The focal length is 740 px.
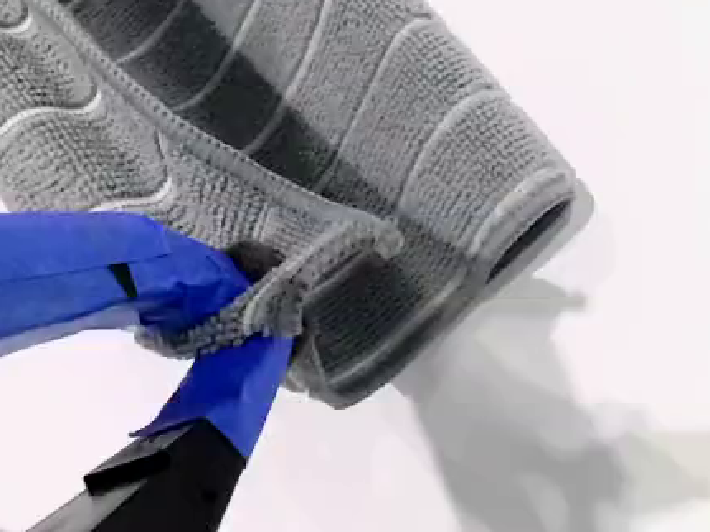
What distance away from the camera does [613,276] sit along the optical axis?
0.179 m

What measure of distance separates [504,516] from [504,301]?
0.055 meters

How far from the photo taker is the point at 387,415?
20.4 cm

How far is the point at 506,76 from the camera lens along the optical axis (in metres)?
0.186

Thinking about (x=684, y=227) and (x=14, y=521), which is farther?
(x=14, y=521)

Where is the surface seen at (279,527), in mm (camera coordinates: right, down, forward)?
(-22, 77, 223)

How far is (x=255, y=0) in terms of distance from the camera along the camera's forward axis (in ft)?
0.565

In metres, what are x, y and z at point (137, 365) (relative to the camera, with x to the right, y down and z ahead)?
(-0.070, 0.032, 0.240)

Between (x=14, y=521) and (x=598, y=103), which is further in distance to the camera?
(x=14, y=521)

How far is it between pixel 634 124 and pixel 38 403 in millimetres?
213

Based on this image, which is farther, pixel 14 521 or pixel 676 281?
pixel 14 521

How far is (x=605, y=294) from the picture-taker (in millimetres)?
180

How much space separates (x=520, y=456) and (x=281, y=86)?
10.9 cm

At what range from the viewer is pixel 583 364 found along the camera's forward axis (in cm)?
18.3

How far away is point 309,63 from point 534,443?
10.8cm

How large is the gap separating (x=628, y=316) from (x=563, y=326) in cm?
1.5

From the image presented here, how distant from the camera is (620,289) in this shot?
17.8cm

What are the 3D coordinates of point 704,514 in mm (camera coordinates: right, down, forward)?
(79, 56, 173)

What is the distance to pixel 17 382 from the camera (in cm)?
26.7

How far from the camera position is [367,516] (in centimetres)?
21.1

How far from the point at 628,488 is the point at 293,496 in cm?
9.2
